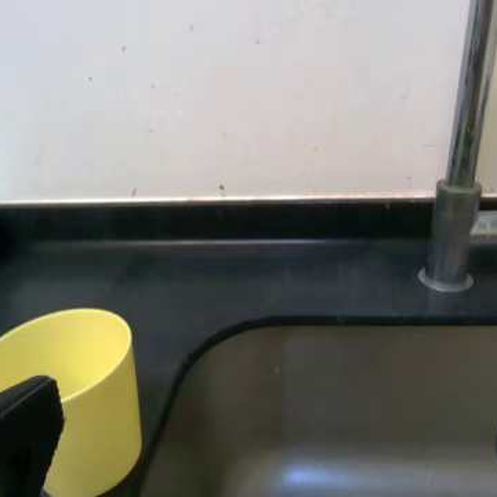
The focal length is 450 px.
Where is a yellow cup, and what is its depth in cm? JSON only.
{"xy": [68, 345], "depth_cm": 26.7}
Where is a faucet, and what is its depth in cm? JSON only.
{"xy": [467, 228], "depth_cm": 38.4}
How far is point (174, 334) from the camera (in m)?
0.367
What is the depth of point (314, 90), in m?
0.447
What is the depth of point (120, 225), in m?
0.508
